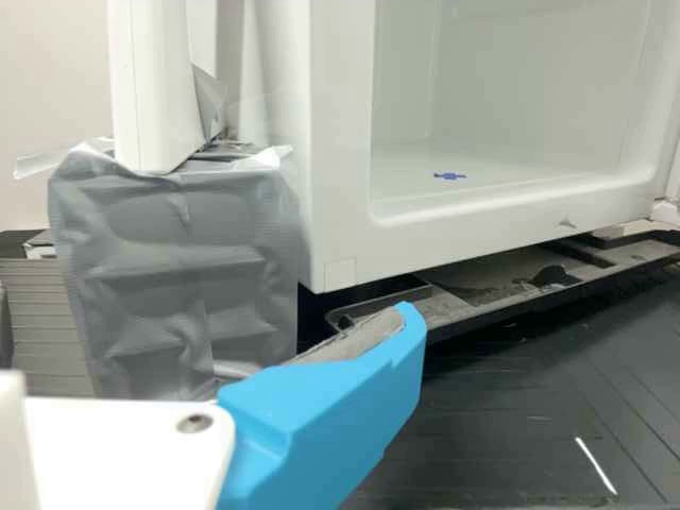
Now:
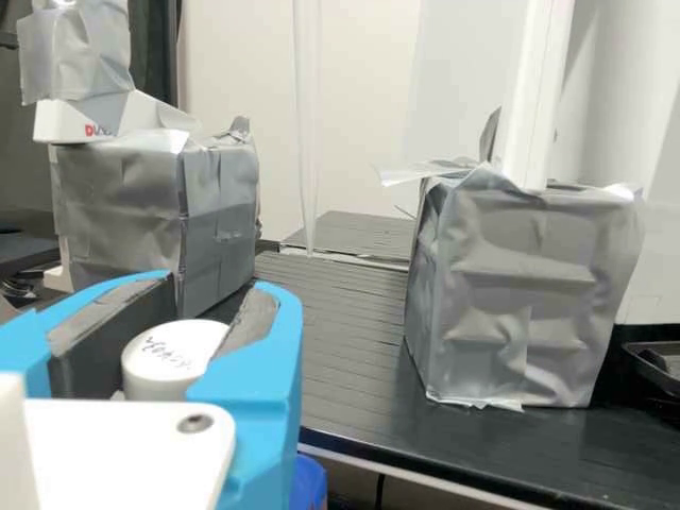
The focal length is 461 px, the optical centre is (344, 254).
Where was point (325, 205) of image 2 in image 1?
hidden
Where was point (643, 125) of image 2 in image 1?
[294, 79]
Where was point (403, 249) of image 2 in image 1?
hidden
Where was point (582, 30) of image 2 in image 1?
out of view
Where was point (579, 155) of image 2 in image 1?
[264, 116]
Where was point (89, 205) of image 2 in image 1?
out of view
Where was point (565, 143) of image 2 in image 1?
[250, 104]
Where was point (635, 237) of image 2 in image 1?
[291, 207]
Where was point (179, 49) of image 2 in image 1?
out of view
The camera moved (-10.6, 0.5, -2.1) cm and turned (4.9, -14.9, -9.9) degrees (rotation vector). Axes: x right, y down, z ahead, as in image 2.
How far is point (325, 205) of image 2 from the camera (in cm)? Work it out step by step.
Match in image 1: hidden, so can't triangulate
Estimated depth ≈ 115.9 cm
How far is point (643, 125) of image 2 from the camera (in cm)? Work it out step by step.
Match in image 1: (294, 79)
Lens distortion: small
Without the rotation = (294, 79) rotated by (-4.9, 14.9, 9.9) degrees = (441, 125)
Parallax in x = 441 − 643 = -202 px
Pixels from centre = 441 − 344 = 97 px
Depth = (focal length × move right − pixels from centre × move ahead) / parallax = (461 × (-10.6) − 97 × (-2.1)) / (-202) = (-4886.6 − (-203.7)) / (-202) = -4682.9 / (-202) = 23.2 cm
